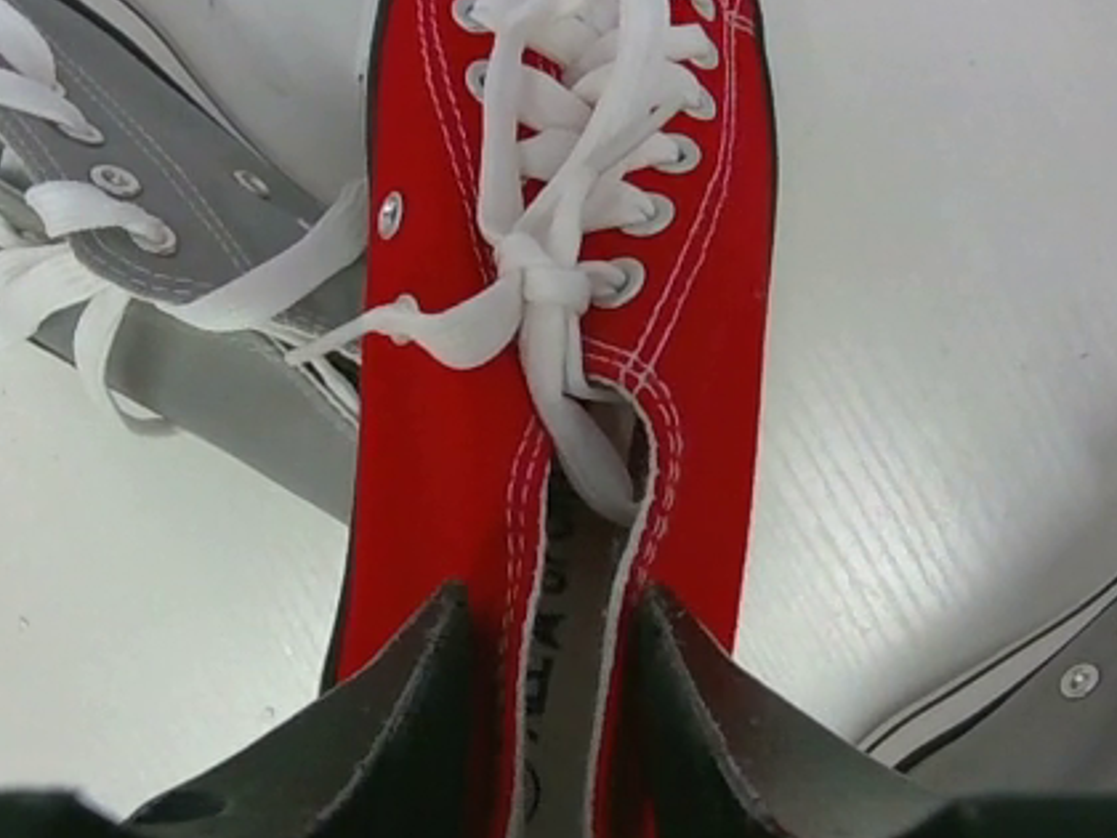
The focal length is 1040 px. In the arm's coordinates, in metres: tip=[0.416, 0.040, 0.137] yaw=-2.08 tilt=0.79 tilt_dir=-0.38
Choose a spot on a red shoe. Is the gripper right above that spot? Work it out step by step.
Red shoe: pixel (573, 152)
Going straight down, the gripper lands at: (550, 605)
Offset right in the picture ~ 0.001 m
Offset up in the picture ~ 0.067 m
Picture right, in the arm's axes = (cos(yaw), sin(yaw)) = (cos(-2.08), sin(-2.08)) = (-0.487, -0.873)
Picture up, in the arm's axes = (-sin(yaw), cos(yaw)) = (0.873, -0.487)
Move = offset right * picture right + offset up * picture up = 0.001 * (-0.487, -0.873) + 0.067 * (0.873, -0.487) = (0.058, -0.034) m
Goal = tip + move = (0.416, 0.040) + (0.058, -0.034) = (0.474, 0.006) m
Length of the move = sqrt(0.058**2 + (-0.034)**2) = 0.067 m
Lined up (within 0.02 m)? 0.067 >= 0.02, so no
